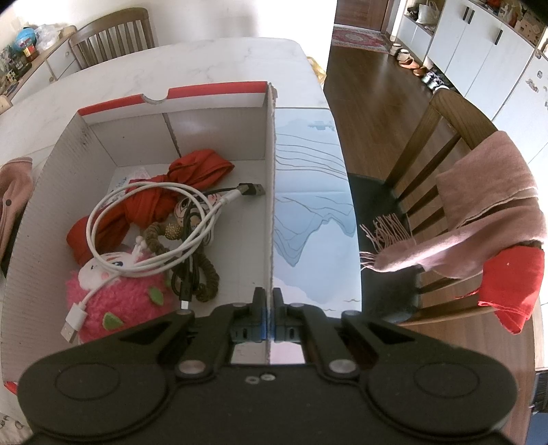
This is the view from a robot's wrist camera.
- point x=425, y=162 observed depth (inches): 48
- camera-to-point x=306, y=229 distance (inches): 10
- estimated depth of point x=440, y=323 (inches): 34
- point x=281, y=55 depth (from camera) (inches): 15
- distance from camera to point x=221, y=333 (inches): 3
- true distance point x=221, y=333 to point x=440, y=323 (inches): 45
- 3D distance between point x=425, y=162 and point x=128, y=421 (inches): 61
